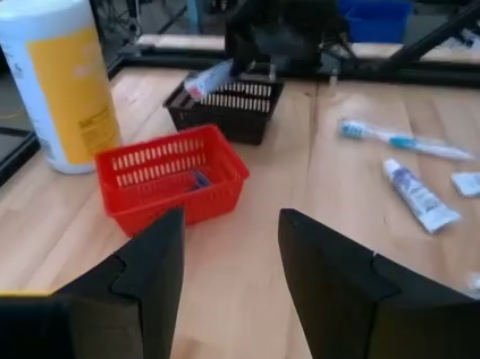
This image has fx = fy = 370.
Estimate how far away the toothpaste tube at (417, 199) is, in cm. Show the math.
Actual span ~ 8.7 cm
Opposite edges: (386, 172), (445, 224)
Span in pixels = sqrt((445 - 386)**2 + (224 - 172)**2) = 79 px
Depth = focal length * actual span / span in pixels = 370 * 8.7 / 79 = 40.7 cm
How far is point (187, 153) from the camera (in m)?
0.47
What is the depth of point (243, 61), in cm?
48.3
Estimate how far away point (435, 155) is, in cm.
47.8
